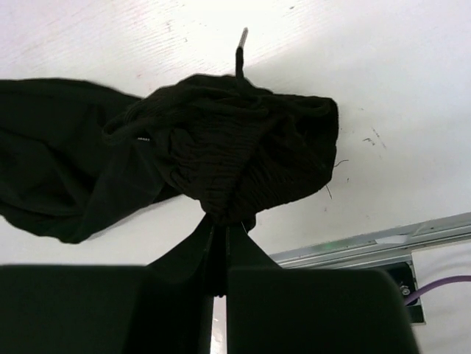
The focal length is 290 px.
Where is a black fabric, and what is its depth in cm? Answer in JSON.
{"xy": [68, 184], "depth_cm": 41.0}
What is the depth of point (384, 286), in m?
0.033
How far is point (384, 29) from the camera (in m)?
0.304
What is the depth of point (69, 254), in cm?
50.0
